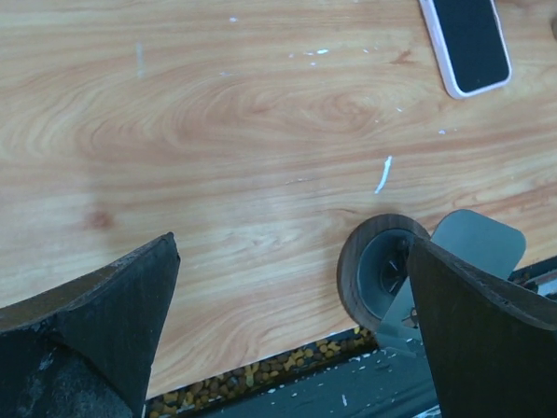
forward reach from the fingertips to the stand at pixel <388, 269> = 0.070 m
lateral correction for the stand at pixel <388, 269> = Right
